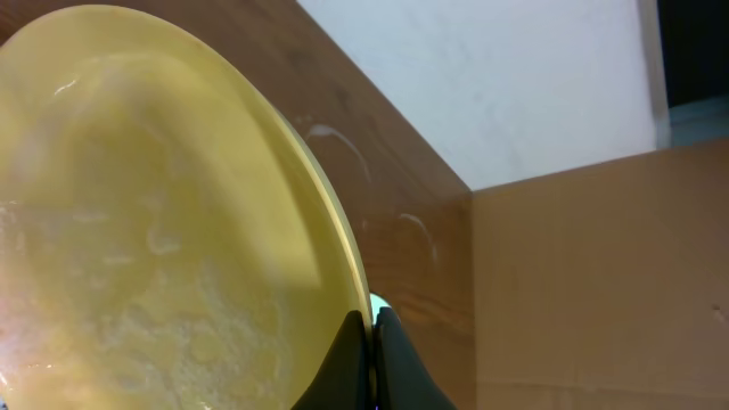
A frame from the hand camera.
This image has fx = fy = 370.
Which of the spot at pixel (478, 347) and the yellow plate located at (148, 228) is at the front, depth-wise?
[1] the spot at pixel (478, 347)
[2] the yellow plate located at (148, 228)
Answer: 2
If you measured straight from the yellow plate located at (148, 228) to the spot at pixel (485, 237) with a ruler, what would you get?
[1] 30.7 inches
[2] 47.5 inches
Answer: 1
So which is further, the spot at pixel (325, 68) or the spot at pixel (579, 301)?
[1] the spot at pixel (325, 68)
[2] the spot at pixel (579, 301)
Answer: 2
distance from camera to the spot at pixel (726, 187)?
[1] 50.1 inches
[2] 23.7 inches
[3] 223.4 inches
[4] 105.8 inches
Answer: 2
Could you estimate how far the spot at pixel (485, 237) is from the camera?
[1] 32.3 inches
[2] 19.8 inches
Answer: 1
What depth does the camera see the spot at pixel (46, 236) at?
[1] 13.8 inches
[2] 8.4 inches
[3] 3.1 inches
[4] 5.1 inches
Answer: 4
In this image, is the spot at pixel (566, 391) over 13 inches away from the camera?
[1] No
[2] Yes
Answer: 2
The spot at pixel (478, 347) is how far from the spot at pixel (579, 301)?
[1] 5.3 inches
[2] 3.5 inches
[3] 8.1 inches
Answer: 3
